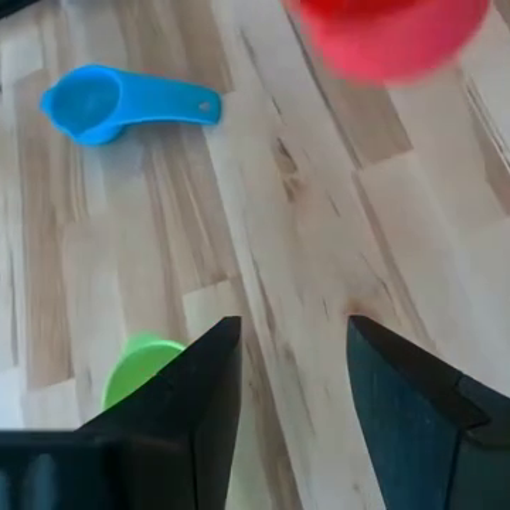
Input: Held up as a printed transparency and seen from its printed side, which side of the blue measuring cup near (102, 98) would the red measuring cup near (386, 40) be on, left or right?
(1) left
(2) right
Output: 2
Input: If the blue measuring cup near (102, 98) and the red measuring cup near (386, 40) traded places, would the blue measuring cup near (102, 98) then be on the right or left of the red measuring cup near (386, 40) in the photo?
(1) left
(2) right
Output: 2
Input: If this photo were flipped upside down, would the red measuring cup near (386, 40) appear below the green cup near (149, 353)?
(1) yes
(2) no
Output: 1
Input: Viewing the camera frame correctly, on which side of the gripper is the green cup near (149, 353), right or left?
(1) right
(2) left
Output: 2
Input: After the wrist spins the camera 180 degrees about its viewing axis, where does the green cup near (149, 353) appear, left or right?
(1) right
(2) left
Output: 1
